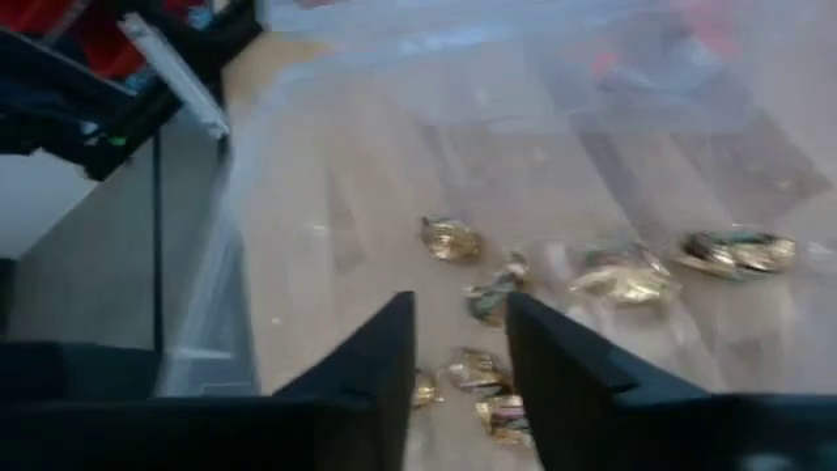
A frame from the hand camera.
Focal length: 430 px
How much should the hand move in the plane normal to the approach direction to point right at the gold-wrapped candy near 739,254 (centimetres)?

Right by 15.1 cm and down by 2.9 cm

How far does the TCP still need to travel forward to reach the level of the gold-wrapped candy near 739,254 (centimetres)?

10.4 cm

